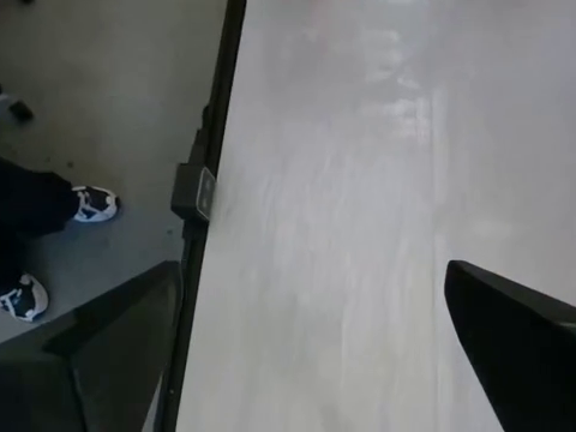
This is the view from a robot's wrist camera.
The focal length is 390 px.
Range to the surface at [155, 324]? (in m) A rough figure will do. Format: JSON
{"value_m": 0.08}
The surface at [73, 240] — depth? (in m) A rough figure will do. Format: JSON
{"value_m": 1.24}
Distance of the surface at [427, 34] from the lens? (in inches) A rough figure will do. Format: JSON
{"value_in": 18}
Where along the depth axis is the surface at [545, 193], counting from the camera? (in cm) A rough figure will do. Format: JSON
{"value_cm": 40}
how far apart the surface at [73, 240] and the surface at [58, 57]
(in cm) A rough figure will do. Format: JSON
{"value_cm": 69}
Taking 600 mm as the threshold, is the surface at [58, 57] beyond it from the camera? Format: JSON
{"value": true}
